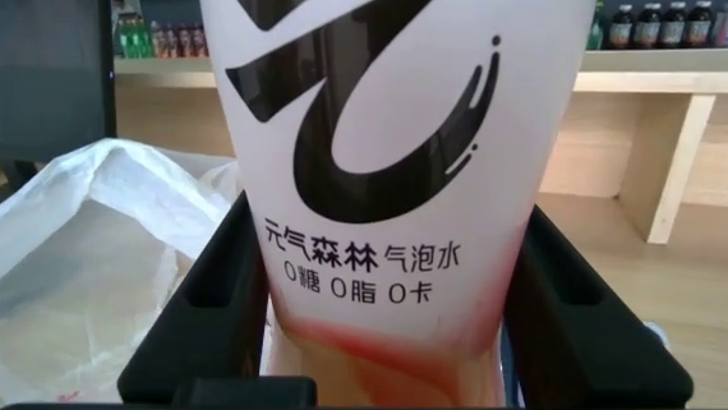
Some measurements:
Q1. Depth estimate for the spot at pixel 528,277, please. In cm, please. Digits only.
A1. 9.0

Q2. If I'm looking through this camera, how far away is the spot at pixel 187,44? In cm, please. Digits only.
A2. 202.8

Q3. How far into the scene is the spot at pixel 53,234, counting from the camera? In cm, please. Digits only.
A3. 33.0

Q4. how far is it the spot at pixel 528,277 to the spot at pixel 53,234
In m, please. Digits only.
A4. 0.377

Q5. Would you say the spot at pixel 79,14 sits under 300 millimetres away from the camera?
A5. No.

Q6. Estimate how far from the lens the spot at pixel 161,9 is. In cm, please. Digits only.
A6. 205.3

